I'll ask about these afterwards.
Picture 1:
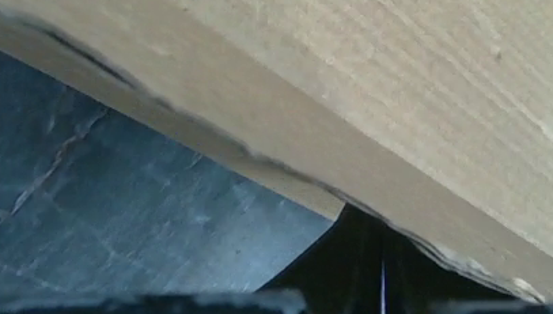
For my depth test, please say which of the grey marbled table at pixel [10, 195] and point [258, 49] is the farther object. The grey marbled table at pixel [10, 195]
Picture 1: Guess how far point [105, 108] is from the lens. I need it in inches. About 6 inches
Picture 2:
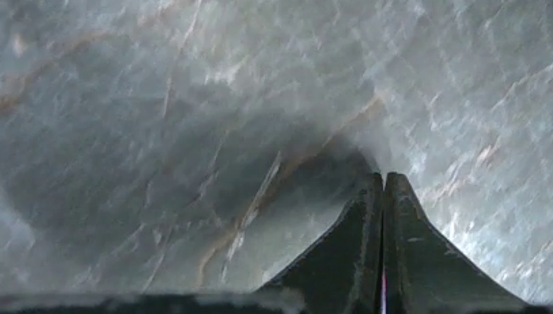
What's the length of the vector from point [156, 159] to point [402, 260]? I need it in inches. About 2 inches
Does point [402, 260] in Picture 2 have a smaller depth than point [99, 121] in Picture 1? Yes
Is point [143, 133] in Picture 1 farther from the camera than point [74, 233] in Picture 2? Yes
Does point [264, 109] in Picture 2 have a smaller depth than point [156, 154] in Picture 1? Yes
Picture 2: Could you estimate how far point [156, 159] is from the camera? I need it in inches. About 5 inches
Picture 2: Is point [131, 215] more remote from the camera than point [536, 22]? No
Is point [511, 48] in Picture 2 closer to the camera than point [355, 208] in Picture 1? No
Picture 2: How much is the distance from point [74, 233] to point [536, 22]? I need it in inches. About 5 inches
